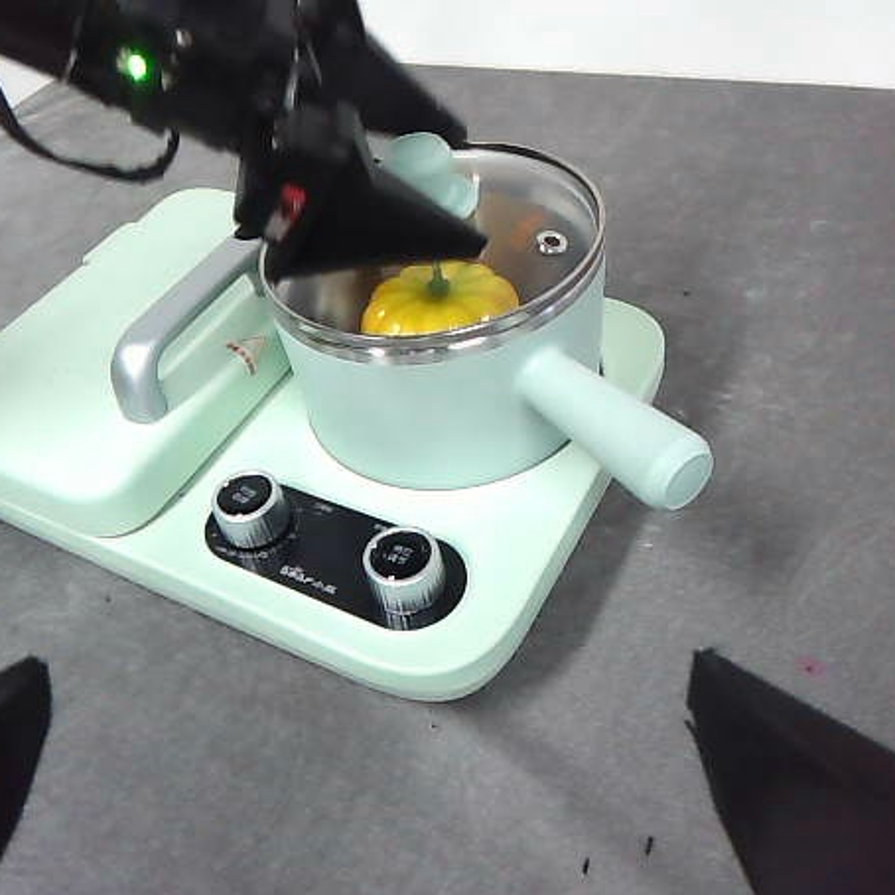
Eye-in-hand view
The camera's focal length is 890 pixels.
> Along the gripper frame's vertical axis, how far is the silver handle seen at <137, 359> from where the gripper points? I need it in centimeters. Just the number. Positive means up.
-3.3
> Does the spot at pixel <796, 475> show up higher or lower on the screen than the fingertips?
higher
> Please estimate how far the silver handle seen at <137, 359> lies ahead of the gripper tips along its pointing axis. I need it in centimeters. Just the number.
31.2
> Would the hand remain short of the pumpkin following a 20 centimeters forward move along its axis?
yes
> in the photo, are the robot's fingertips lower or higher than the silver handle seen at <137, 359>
lower
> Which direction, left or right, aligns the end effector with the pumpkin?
right
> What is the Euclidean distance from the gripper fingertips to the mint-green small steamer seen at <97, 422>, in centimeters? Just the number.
35.7
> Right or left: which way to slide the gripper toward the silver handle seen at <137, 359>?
left
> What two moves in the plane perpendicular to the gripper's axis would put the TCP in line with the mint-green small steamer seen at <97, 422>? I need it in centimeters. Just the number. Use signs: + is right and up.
-13.7, -6.8
